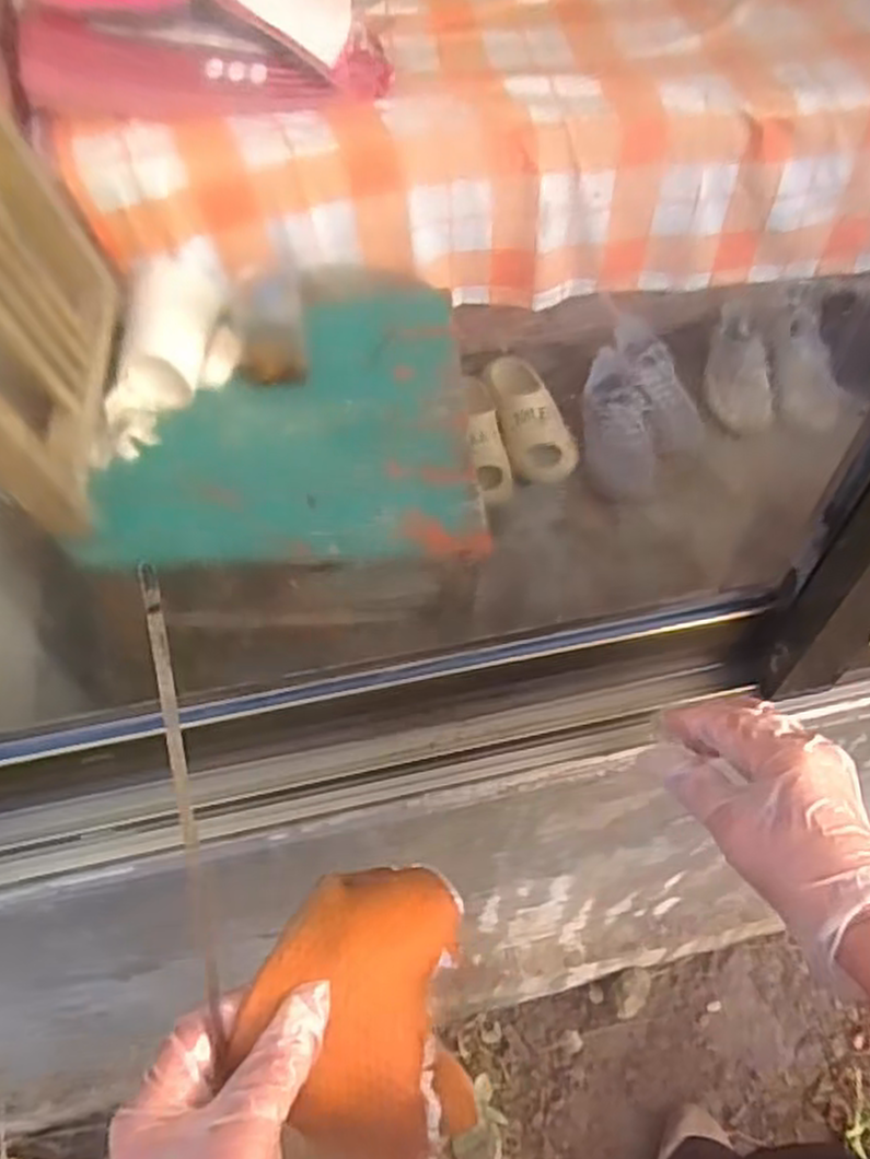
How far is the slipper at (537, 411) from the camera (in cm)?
145.2
